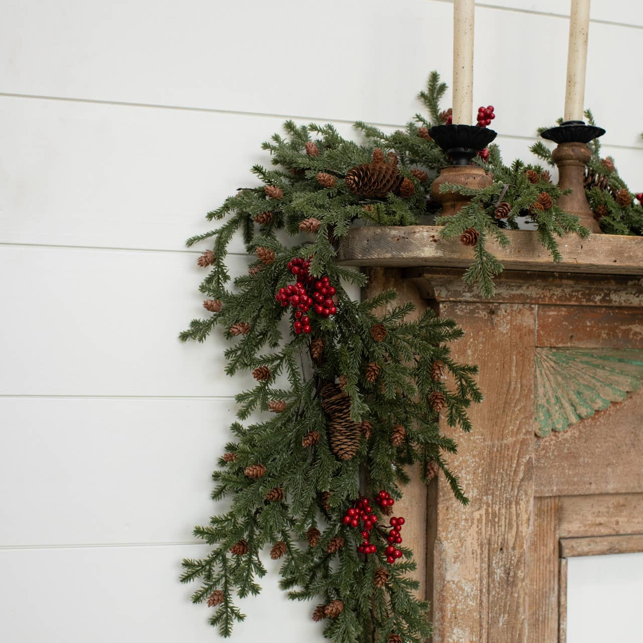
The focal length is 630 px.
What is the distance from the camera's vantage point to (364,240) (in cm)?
81

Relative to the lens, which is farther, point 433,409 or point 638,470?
point 638,470

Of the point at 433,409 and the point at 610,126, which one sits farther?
the point at 610,126

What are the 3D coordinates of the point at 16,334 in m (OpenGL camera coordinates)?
(-0.42, -0.02, -0.86)

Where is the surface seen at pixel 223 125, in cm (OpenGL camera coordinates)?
(-14, 28, -91)

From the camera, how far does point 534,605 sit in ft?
3.30

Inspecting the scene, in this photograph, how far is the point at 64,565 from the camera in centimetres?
87

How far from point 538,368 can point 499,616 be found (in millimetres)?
378

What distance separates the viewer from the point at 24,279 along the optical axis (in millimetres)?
863

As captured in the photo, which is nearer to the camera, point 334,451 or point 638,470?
point 334,451

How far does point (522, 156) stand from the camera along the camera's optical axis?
1.00m

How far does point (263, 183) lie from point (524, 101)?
0.44m

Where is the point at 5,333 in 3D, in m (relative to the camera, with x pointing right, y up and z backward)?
(-0.43, -0.02, -0.86)

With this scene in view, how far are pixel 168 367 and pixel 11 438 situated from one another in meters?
0.23

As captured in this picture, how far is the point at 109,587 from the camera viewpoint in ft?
2.87

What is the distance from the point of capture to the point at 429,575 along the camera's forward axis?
936 millimetres

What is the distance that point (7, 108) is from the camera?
85cm

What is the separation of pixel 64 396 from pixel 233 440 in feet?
0.79

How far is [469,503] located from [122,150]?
72 centimetres

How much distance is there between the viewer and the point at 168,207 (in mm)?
897

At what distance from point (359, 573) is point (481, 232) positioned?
1.65 feet
